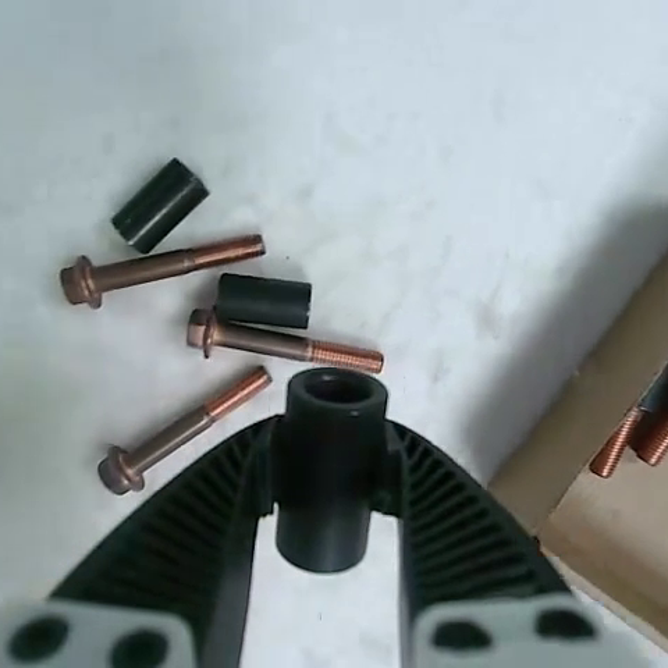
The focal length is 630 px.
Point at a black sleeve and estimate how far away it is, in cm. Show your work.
Location: (334, 480)
Opposite edges: (335, 368), (335, 572)
Size in pixels = 572 − 368 = 204 px
Physical size ≈ 4.2 cm
Distance = focal length × physical size ÷ size in pixels = 630 × 4.2 ÷ 204 = 13.0 cm
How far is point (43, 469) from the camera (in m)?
0.247
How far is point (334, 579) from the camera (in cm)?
26.0
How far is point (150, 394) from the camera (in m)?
0.244
